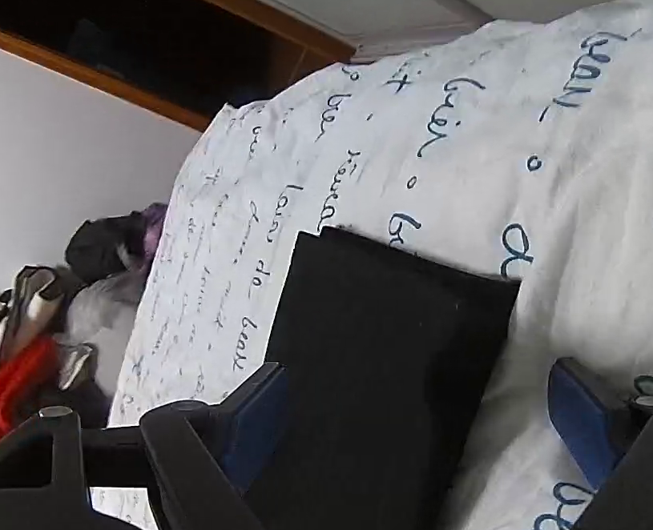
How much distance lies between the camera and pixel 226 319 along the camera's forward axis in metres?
0.359

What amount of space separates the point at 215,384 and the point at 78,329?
200.9 centimetres

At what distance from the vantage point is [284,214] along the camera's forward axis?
314 mm

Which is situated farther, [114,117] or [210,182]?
[114,117]

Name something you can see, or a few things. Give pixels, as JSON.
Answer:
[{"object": "pants", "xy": [381, 339]}]

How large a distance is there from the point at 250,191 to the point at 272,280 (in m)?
0.100

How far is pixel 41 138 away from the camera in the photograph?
7.588 ft

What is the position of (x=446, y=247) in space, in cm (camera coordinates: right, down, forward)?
(3.7, -0.5, 18.2)

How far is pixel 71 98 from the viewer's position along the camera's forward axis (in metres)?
2.319

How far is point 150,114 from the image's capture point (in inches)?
96.22

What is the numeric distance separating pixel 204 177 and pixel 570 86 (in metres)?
0.430

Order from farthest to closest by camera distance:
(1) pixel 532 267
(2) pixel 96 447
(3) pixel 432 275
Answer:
1. (3) pixel 432 275
2. (1) pixel 532 267
3. (2) pixel 96 447

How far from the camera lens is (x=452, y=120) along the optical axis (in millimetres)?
197

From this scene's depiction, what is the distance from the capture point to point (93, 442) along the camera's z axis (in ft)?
0.287

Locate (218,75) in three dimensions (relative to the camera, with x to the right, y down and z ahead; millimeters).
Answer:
(-574, -954, 2936)

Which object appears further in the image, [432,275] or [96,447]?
[432,275]

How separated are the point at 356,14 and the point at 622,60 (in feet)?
3.622

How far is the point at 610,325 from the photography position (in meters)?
0.123
